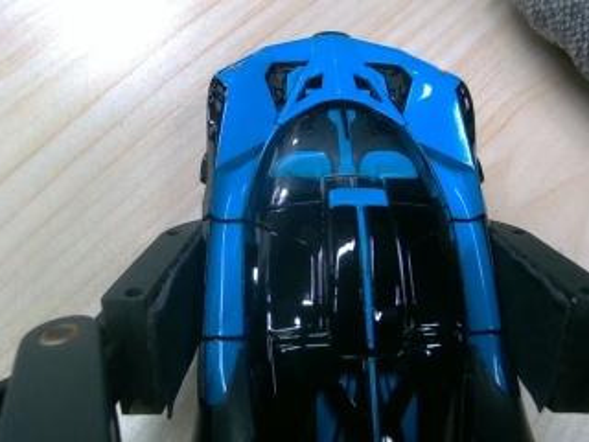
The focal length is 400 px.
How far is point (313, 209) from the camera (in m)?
0.077
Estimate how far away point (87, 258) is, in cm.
10.7
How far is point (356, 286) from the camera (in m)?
0.070
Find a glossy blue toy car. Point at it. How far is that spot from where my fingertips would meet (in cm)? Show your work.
Where the fingertips would meet: at (336, 247), depth ≈ 11.4 cm
Glossy blue toy car: at (352, 347), depth ≈ 6.7 cm
Forward = object depth − fingertip depth = 6.7 − 11.4 = -4.7 cm
Right of the fingertips ≈ -0.1 cm
Down from the fingertips ≈ 1.4 cm
Total distance = √(forward² + right² + down²) = √((-4.7)² + (-0.1)² + 1.4²) = 4.9 cm
